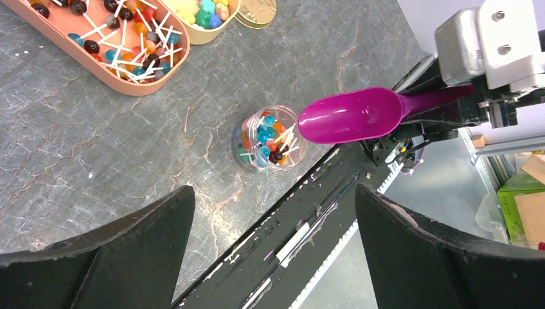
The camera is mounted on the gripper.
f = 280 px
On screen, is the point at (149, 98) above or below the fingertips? Above
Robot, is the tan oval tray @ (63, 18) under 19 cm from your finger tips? No
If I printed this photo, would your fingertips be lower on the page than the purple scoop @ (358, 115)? Yes
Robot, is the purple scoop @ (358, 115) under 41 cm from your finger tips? Yes
